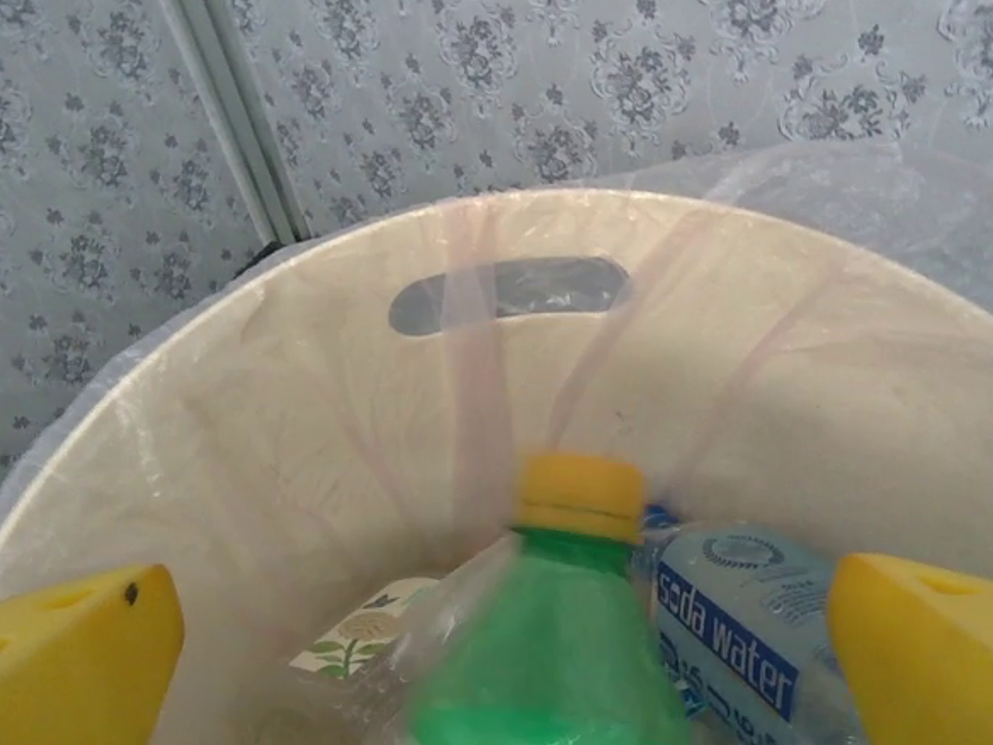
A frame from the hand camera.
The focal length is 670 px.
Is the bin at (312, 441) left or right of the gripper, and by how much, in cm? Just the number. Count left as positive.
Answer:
6.7
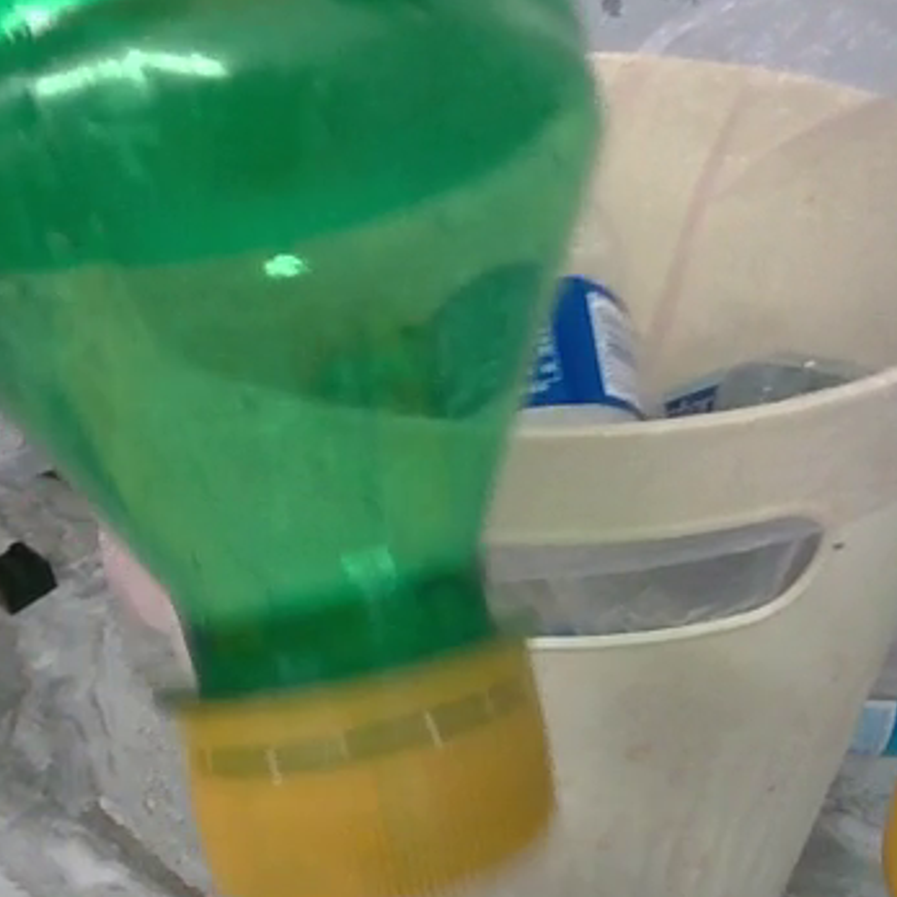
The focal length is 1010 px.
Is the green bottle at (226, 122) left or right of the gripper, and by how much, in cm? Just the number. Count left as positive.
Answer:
1.1
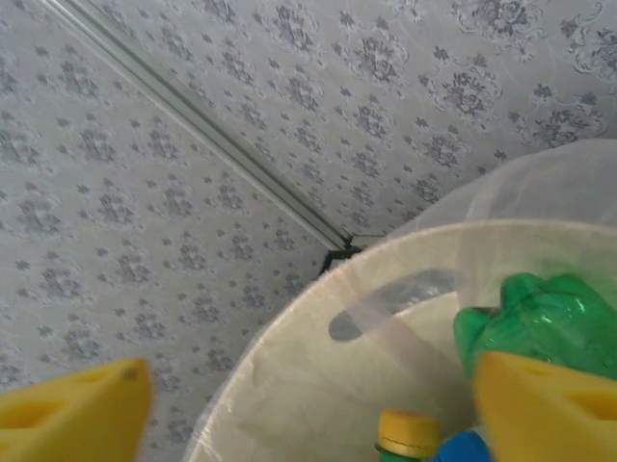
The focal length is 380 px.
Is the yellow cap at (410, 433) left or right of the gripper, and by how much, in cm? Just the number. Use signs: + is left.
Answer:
-4.6
